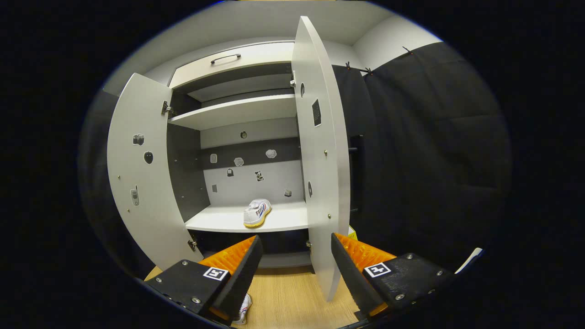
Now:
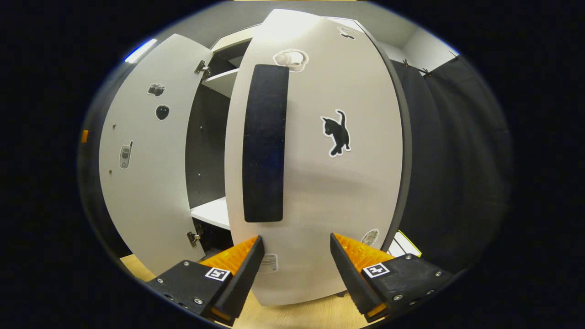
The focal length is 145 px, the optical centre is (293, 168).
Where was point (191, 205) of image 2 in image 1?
[184, 220]
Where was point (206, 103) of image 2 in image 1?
[175, 139]
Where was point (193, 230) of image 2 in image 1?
[190, 239]
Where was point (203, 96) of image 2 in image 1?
[172, 134]
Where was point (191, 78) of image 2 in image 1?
[159, 121]
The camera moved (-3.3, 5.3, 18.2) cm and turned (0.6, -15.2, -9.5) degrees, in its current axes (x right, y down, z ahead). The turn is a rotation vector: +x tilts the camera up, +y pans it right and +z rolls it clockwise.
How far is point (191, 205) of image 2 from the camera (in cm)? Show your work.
In image 1: (184, 220)
Lens distortion: too large to triangulate
Estimated depth ≈ 38.0 cm
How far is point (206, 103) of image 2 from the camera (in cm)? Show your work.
In image 1: (175, 139)
Lens distortion: too large to triangulate
Estimated depth ≈ 40.3 cm
